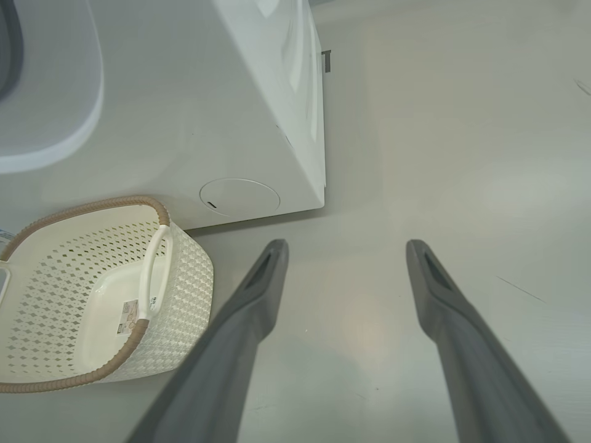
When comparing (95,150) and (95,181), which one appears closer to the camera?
(95,150)

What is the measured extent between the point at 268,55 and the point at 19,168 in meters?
0.328

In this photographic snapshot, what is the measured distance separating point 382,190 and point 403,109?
0.620 ft

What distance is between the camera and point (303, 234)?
0.483 m

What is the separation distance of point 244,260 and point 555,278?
0.435m

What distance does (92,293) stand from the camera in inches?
21.81

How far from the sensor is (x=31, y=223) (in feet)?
1.645

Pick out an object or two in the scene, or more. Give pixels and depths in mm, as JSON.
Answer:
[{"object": "basket", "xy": [188, 289], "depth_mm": 406}]

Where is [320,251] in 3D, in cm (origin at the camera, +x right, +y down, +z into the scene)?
(3.8, 4.7, 45.9)

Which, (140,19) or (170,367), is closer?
(140,19)

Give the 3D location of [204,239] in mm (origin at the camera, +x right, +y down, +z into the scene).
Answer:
(-156, 30, 541)

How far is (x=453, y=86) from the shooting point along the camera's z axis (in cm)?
53.8

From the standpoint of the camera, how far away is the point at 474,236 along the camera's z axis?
393 millimetres

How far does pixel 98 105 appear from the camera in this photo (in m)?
0.302

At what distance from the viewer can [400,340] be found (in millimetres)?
362

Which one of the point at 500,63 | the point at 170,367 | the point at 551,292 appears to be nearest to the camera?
the point at 551,292

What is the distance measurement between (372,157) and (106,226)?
0.432 metres

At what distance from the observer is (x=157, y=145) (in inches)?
13.47
